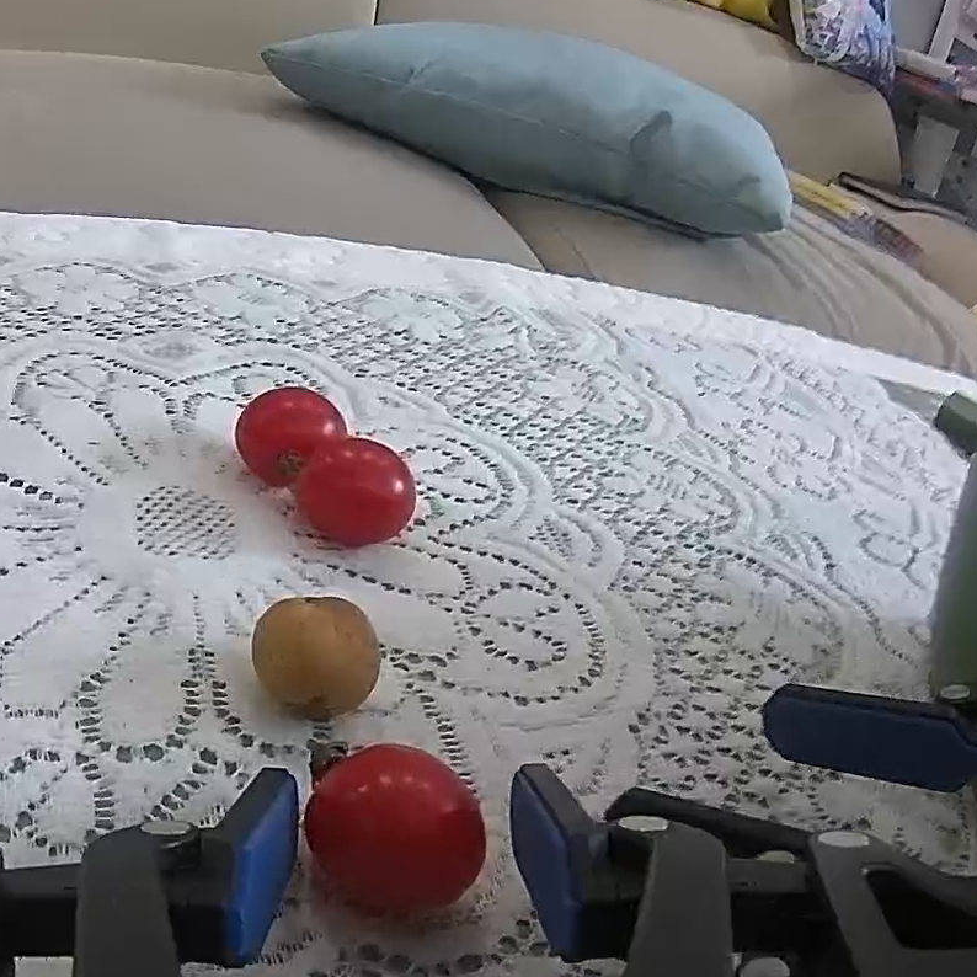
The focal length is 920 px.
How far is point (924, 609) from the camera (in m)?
0.308
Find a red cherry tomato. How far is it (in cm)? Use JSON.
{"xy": [287, 422], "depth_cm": 25.5}
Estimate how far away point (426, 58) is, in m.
0.668
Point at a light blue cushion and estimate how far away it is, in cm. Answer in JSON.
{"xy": [526, 111], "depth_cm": 66.4}
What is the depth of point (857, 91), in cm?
128.8
